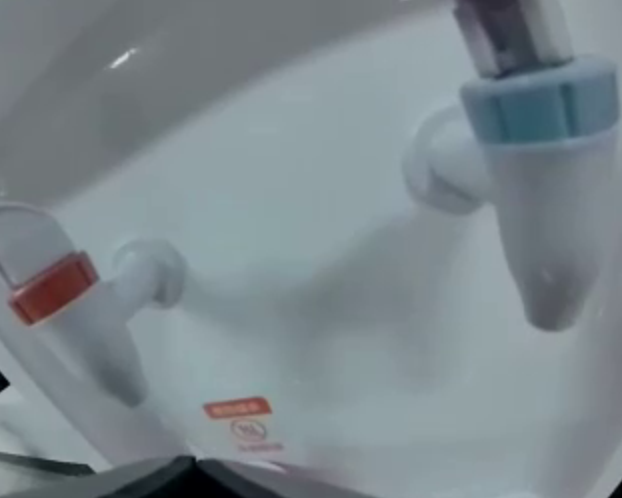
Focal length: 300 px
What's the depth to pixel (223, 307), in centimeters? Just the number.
11.0
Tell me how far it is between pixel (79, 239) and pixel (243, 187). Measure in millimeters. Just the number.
71
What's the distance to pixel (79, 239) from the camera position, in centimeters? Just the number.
9.8
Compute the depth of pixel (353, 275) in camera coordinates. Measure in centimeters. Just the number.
10.6
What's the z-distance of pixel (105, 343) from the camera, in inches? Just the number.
2.4
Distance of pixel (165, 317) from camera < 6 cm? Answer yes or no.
No
